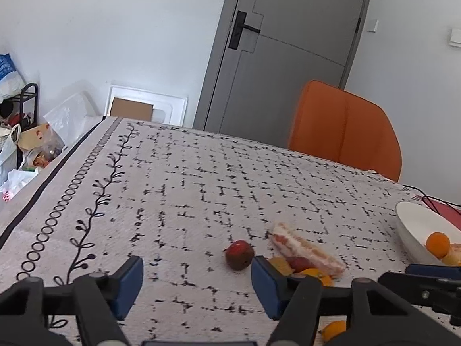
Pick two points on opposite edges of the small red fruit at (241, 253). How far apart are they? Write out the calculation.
Physical span ≈ 2.4 cm
Opposite edges: (228, 264), (251, 246)
Span in the image = √((251 − 228)² + (264 − 246)²) = 29 px
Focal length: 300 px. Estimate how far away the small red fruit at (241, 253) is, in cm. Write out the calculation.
Depth = focal length × physical span ÷ span in the image = 300 × 2.4 ÷ 29 = 24.8 cm
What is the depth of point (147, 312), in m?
0.19
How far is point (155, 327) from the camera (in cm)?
17.7
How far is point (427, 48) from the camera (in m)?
0.97
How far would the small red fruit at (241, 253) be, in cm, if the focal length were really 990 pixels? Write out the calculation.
Depth = focal length × physical span ÷ span in the image = 990 × 2.4 ÷ 29 = 81.9 cm
